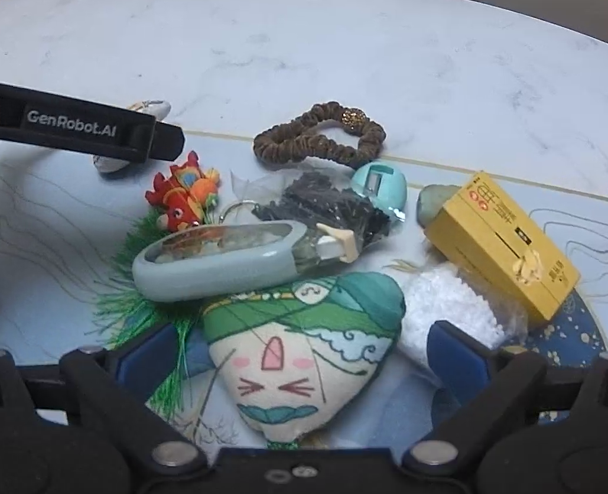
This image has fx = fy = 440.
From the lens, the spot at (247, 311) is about 6.3in away.
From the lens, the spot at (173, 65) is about 12.9in away.
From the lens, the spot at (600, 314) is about 7.9in away.
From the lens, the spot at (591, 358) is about 7.3in away.
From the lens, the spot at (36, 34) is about 15.1in away.
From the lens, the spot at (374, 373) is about 6.1in away.
